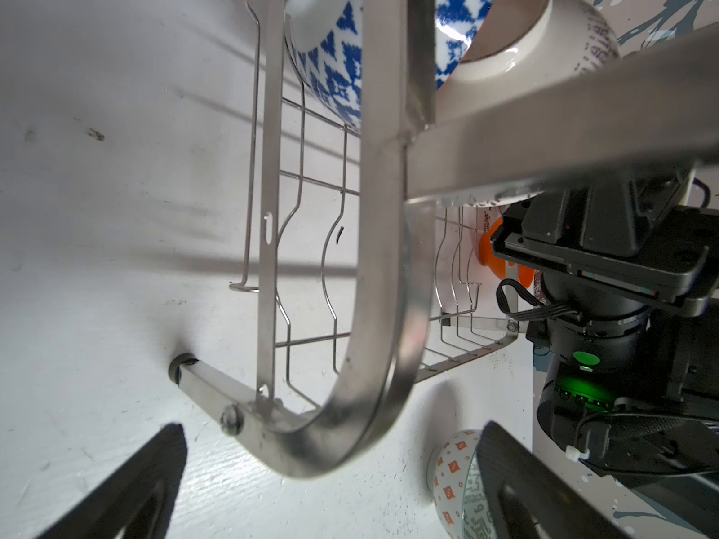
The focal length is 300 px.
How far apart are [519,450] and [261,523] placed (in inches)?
7.80

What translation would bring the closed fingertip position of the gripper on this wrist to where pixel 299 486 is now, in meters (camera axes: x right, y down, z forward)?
(-0.036, 0.102, 0.132)

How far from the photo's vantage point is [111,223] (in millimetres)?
138

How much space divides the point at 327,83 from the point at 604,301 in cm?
19.8

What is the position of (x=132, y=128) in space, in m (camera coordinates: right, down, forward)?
(-0.117, -0.068, 0.143)

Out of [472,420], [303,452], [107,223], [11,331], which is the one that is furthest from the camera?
[472,420]

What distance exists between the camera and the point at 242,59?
0.189 metres

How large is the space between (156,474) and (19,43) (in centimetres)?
17.1

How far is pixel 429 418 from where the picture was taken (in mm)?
371

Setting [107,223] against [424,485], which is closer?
[107,223]

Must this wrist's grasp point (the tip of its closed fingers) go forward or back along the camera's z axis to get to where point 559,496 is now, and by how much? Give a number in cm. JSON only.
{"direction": "back", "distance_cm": 2.4}

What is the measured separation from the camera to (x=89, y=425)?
0.133m

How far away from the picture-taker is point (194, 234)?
0.167 m

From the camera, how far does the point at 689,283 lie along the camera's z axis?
5.93 inches

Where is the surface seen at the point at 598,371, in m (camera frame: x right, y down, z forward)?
(0.173, 0.070, 0.242)

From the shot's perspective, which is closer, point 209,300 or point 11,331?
point 11,331

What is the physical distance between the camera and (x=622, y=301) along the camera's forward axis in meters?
0.196

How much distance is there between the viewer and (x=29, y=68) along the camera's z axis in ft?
0.377

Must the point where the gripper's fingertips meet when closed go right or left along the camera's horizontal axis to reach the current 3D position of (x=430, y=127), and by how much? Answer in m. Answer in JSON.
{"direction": "right", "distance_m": 0.024}

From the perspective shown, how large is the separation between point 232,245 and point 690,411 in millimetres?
314

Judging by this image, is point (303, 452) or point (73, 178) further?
point (73, 178)

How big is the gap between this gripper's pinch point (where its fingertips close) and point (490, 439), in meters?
0.048

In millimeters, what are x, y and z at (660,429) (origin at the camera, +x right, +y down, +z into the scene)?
(203, 102, 231)

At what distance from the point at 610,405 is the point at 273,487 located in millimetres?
248

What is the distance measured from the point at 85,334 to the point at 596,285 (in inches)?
10.38

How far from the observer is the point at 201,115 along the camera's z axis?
0.169 m

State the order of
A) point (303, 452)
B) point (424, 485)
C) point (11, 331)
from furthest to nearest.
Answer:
point (424, 485) → point (11, 331) → point (303, 452)
